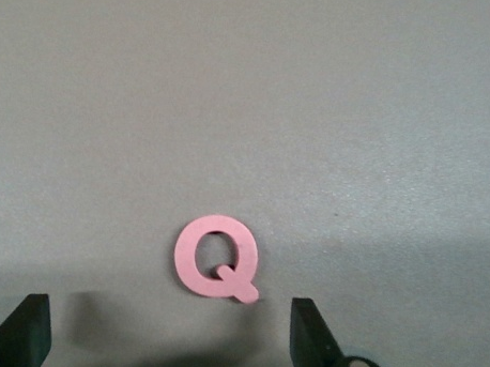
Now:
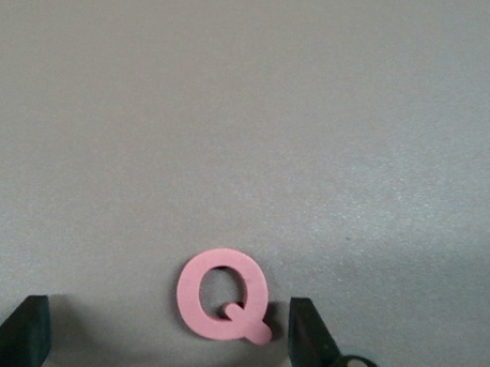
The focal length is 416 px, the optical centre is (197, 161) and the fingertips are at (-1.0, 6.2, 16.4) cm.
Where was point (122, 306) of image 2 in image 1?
[124, 261]
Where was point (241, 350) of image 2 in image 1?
[230, 309]
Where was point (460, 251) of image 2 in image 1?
[440, 234]
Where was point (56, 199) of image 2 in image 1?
[68, 160]
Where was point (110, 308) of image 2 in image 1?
[114, 262]
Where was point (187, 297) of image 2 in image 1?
[184, 258]
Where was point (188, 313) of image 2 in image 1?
[184, 272]
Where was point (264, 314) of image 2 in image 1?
[253, 276]
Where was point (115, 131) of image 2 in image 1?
[126, 100]
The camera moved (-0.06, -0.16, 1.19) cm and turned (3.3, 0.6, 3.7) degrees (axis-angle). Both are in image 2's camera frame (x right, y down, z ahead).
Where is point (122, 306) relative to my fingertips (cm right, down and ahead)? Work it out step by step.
Same point in image 1: (124, 261)
Lens distortion: small
Corrected for the turn = (124, 261) rotated by (-3.3, -0.6, -3.7) degrees = (126, 292)
Shift in y = 292 - 306 = -14 px
Pixels from centre = 292 - 161 = 131 px
Depth = (focal length * move down - pixels from centre * move ahead) / shift = (416 * (-0.16) - 131 * 1.19) / (-14) = (-66.56 - 155.89) / (-14) = -222.45 / (-14) = 15.9 cm
Right of the camera = (x - centre x) * depth / focal length = (122 - 197) * 15.9 / 416 = -2.9 cm
Down from the camera = (y - centre y) * depth / focal length = (306 - 161) * 15.9 / 416 = 5.5 cm
Offset = (right, down, depth) - fingertips = (-2.9, 5.5, 15.9) - (-1.0, 6.2, 16.4) = (-1.9, -0.7, -0.5) cm
Between the fingers? yes
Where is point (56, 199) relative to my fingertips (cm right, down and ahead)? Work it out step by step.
Same point in image 1: (68, 160)
Lens distortion: small
Corrected for the turn = (68, 160) rotated by (-3.3, -0.6, -3.7) degrees = (64, 193)
Shift in x = 64 - 56 = 8 px, too small to triangulate
Depth by eye ~ 15.9 cm
Right of the camera = (x - centre x) * depth / focal length = (56 - 197) * 15.9 / 416 = -5.4 cm
Down from the camera = (y - centre y) * depth / focal length = (199 - 161) * 15.9 / 416 = 1.5 cm
Offset = (right, down, depth) - fingertips = (-5.4, 1.5, 15.9) - (-1.0, 6.2, 16.4) = (-4.4, -4.7, -0.5) cm
Between the fingers? no
